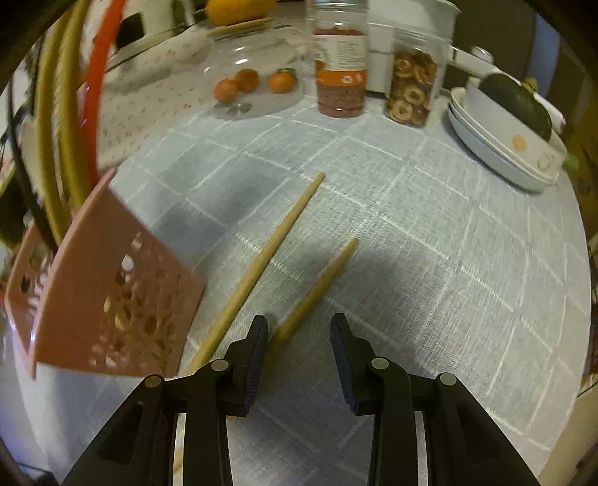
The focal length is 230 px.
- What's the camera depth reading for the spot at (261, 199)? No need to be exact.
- about 17 cm
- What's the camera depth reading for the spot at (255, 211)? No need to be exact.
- about 16 cm
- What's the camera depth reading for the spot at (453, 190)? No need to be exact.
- about 16 cm
